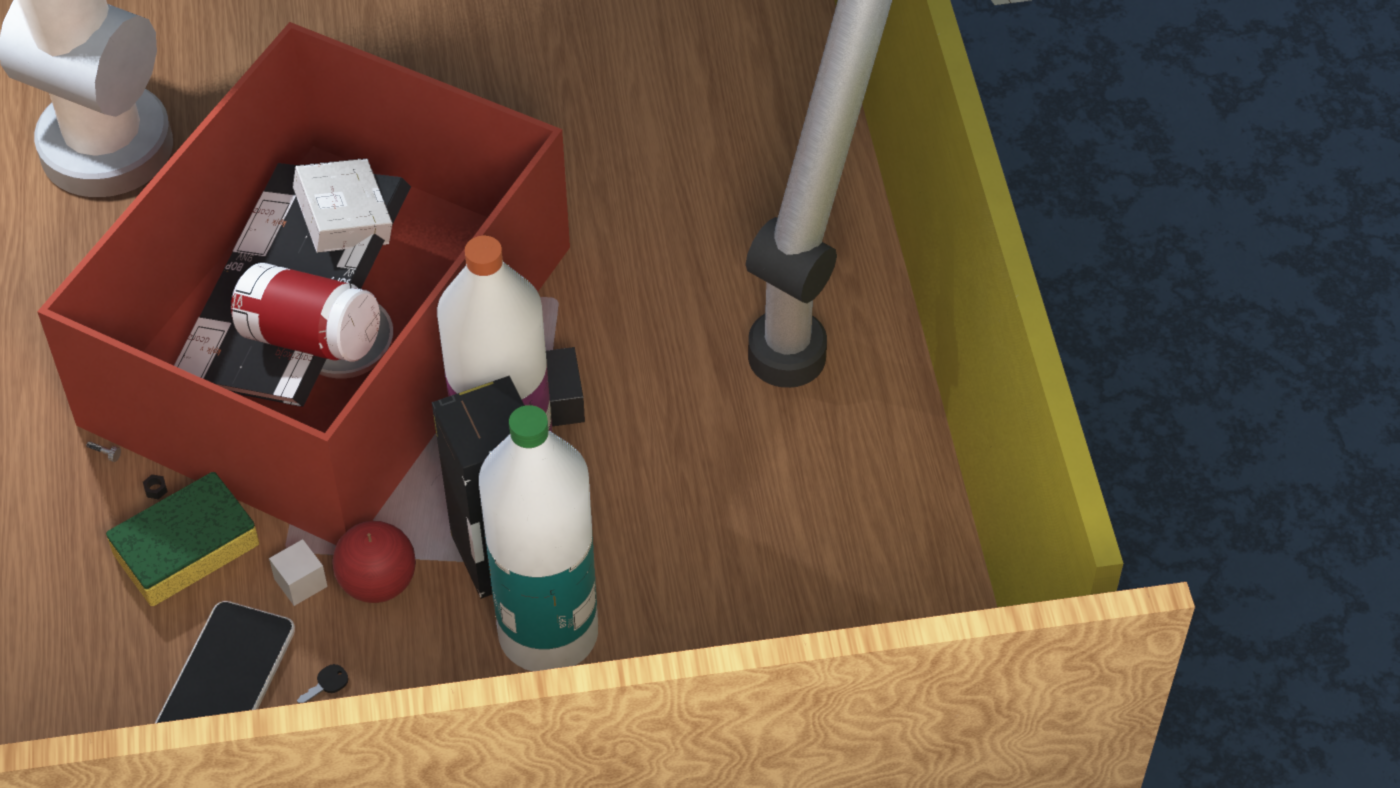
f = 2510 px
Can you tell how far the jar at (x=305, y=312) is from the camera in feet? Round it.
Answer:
Around 7 feet.
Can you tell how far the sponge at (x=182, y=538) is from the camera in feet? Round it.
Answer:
Around 7 feet.
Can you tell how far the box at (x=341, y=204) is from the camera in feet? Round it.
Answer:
Around 8 feet.
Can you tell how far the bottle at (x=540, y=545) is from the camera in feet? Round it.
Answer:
Around 7 feet.
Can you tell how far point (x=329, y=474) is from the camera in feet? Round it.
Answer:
Around 7 feet.
